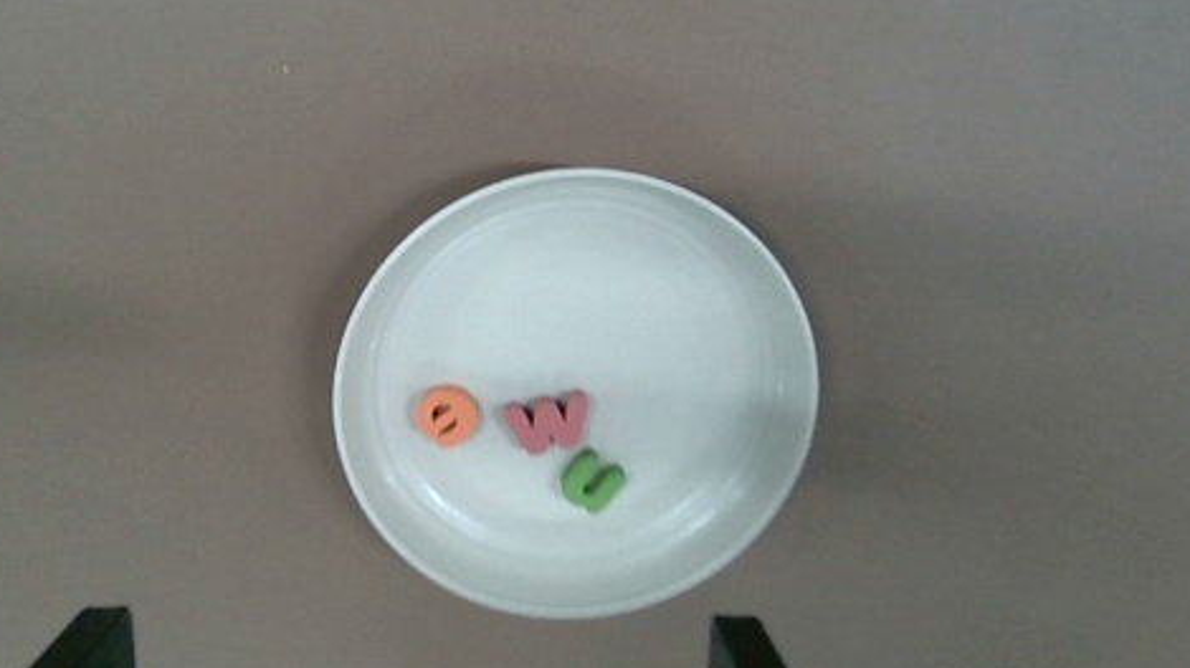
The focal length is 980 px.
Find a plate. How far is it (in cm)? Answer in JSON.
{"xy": [616, 287], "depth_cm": 40.5}
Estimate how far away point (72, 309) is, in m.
0.410
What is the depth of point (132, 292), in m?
0.408
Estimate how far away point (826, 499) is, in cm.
44.1
